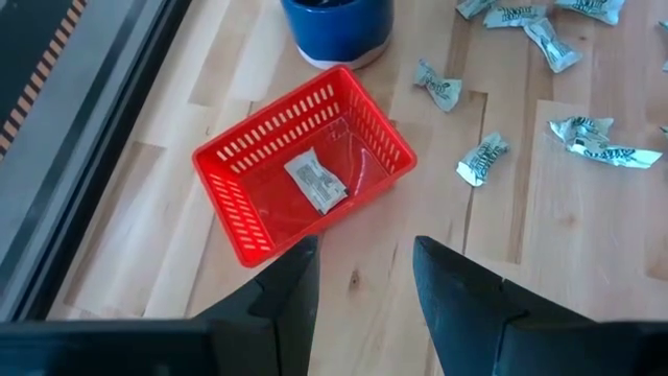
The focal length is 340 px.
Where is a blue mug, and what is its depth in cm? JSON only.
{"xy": [341, 27], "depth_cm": 28.9}
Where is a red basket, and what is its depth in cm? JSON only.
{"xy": [326, 118], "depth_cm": 32.5}
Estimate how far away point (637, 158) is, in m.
0.267
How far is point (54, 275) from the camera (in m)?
0.320
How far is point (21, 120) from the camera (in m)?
1.554
